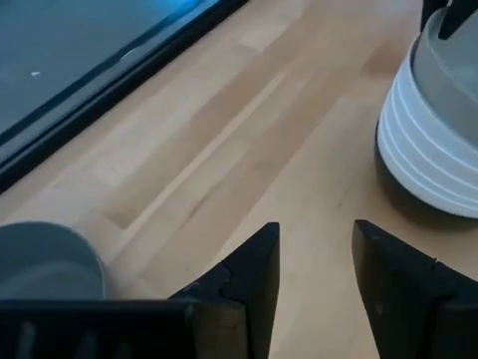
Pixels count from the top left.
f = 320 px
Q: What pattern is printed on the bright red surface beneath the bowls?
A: The surface is not red; it is a light brown wood-look surface made up of strips in varying tones.
Q: Quick one: fingertip distance to the lone grey bowl at 20,264 (cm)?
A: 30.2cm from the fingertips.
Q: Right or left: which way to slide the gripper toward the white bowls at 458,184?
A: Pretty sure it's right.
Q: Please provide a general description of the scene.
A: The view shows a light wood-look surface with a stack of pale bowls at the right and a grey, rounded item at the lower left. A dark-edged grey panel crosses the upper left corner. Black gripper fingers extend into the view from the bottom.
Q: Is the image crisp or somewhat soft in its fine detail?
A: The image is somewhat soft, with little fine detail visible.
